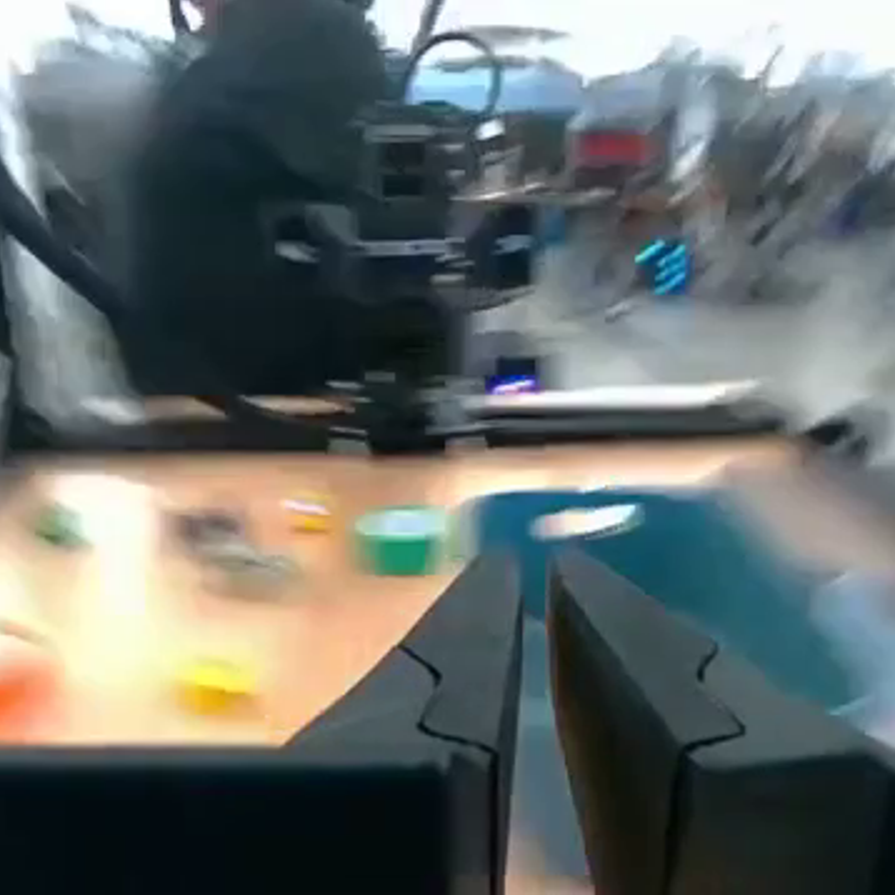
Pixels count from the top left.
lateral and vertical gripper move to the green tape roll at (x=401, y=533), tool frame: left by 5.1 cm / down by 18.9 cm
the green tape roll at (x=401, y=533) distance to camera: 53.7 cm
